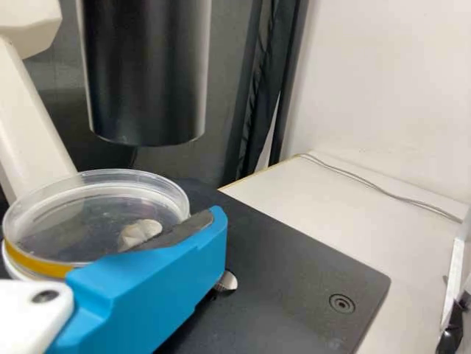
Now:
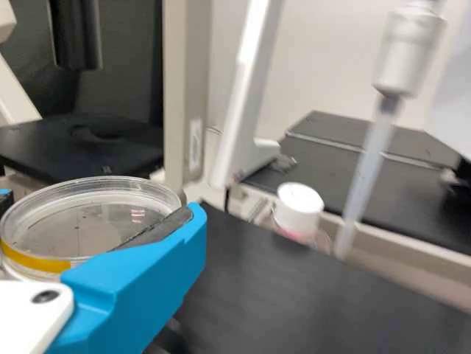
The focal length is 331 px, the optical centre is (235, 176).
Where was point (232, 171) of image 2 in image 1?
out of view
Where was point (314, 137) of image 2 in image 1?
out of view
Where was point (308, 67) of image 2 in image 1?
[464, 88]
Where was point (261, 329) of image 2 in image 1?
out of view
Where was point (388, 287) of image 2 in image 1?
out of view
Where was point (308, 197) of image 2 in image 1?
out of view
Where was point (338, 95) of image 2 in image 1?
out of view
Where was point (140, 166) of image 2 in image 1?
out of view
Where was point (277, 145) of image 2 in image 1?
out of view
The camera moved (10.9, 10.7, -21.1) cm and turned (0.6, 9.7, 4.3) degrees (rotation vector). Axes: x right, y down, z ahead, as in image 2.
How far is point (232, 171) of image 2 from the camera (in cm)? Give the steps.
In image 1: out of view, so can't triangulate
Estimated depth: about 34.7 cm
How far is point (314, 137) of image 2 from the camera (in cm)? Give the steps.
In image 1: out of view, so can't triangulate
Estimated depth: about 58.5 cm
